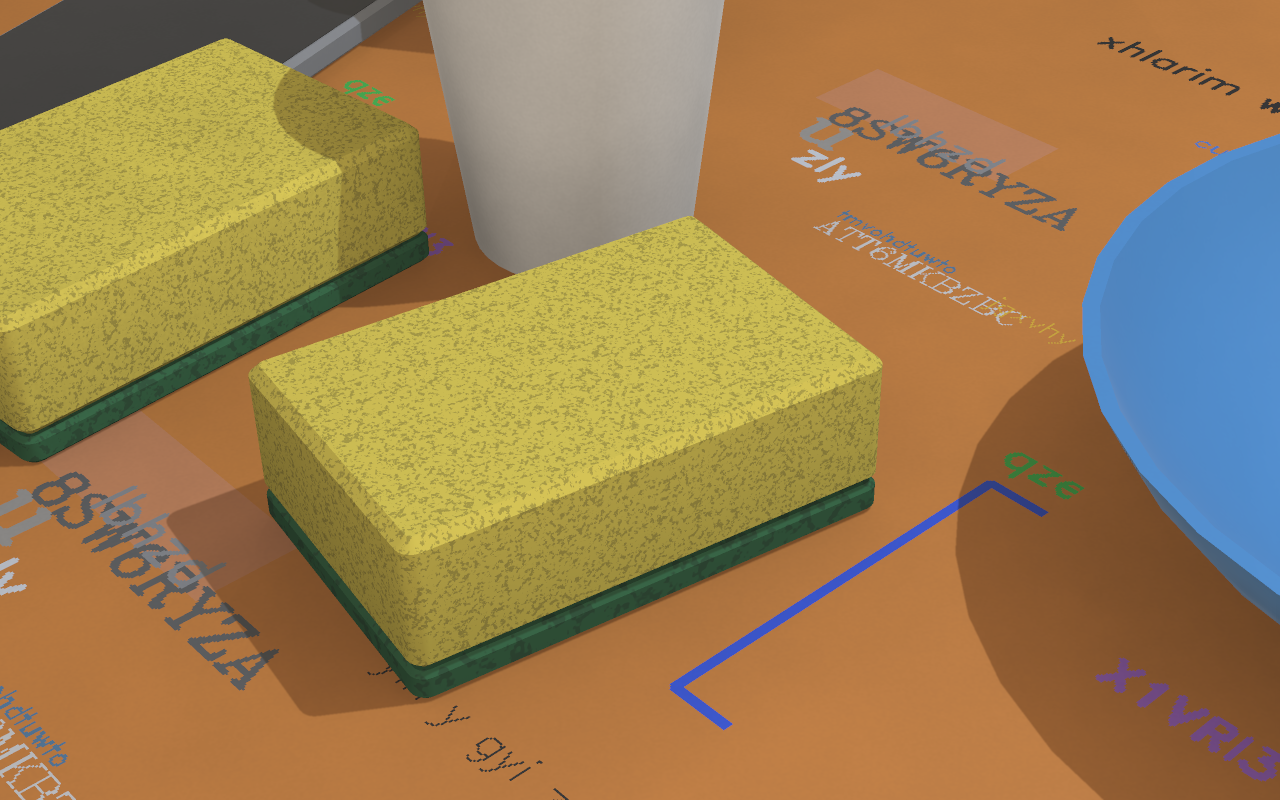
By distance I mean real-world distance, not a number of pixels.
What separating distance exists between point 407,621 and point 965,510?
0.107 metres

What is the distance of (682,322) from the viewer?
362 mm

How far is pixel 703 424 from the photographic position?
1.108 ft

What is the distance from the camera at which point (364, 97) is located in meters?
0.505

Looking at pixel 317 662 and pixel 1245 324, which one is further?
pixel 1245 324

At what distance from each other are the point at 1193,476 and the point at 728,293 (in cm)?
8.7

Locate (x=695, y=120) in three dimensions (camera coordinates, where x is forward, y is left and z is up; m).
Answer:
(0.423, -0.011, 0.057)

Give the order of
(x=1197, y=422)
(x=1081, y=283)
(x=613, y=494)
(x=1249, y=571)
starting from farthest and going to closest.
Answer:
(x=1081, y=283), (x=1197, y=422), (x=613, y=494), (x=1249, y=571)

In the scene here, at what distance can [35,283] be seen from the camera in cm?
37.7

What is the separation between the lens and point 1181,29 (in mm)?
529

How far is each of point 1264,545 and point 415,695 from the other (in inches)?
5.66

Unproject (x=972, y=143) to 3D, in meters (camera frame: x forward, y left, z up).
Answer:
(0.481, -0.078, 0.060)

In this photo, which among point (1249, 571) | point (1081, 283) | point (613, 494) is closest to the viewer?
point (1249, 571)

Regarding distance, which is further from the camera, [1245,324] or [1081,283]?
[1081,283]

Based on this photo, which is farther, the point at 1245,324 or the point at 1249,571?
the point at 1245,324

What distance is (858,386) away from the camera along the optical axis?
1.153 ft

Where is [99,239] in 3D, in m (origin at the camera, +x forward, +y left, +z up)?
(0.390, 0.102, 0.030)

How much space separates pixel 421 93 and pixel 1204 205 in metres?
0.204

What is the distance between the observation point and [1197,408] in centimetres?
36.6

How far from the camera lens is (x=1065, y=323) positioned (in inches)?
16.50

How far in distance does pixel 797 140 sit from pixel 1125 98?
0.271 feet

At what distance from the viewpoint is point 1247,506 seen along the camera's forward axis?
0.354 meters

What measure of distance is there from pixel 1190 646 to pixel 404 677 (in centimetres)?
12.9
